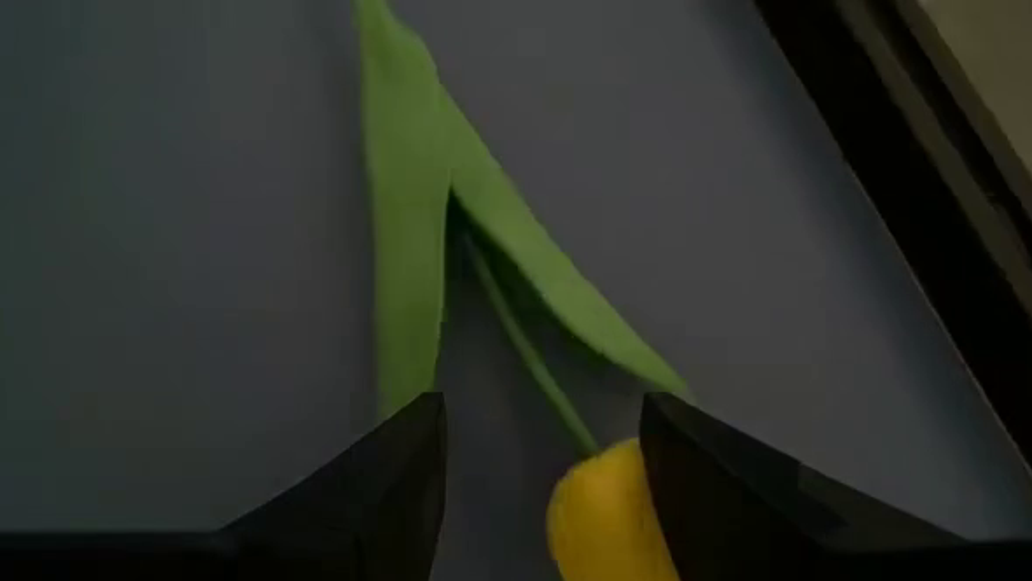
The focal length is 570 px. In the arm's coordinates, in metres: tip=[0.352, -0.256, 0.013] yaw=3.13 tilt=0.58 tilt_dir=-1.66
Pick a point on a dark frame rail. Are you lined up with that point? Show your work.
Dark frame rail: pixel (910, 193)
Spot straight below the gripper: (543, 416)
Gap right in the picture ≈ 0.089 m
Gap up in the picture ≈ 0.052 m
Picture right, in the arm's axes = (cos(yaw), sin(yaw)) = (cos(3.13), sin(3.13)) = (-1.000, 0.012)
Picture up, in the arm's axes = (-sin(yaw), cos(yaw)) = (-0.012, -1.000)
Move = gap right * picture right + gap up * picture up = 0.089 * (-1.000, 0.012) + 0.052 * (-0.012, -1.000) = (-0.090, -0.051) m
New position = tip + move = (0.352, -0.256) + (-0.090, -0.051) = (0.262, -0.307) m
Length of the move = sqrt((-0.090)^2 + (-0.051)^2) = 0.103 m
Lined up (within 0.02 m)? 0.103 >= 0.02, so no
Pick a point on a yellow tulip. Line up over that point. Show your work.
Yellow tulip: pixel (609, 536)
Spot straight below the gripper: (543, 416)
Gap right in the picture ≈ 0.008 m
Gap up in the picture ≈ -0.021 m
Picture right, in the arm's axes = (cos(yaw), sin(yaw)) = (cos(3.13), sin(3.13)) = (-1.000, 0.012)
Picture up, in the arm's axes = (-sin(yaw), cos(yaw)) = (-0.012, -1.000)
Move = gap right * picture right + gap up * picture up = 0.008 * (-1.000, 0.012) + (-0.021) * (-0.012, -1.000) = (-0.008, 0.021) m
New position = tip + move = (0.352, -0.256) + (-0.008, 0.021) = (0.344, -0.235) m
Length of the move = sqrt((-0.008)^2 + 0.021^2) = 0.022 m
Lined up already (within 0.02 m)? 0.022 >= 0.02, so no
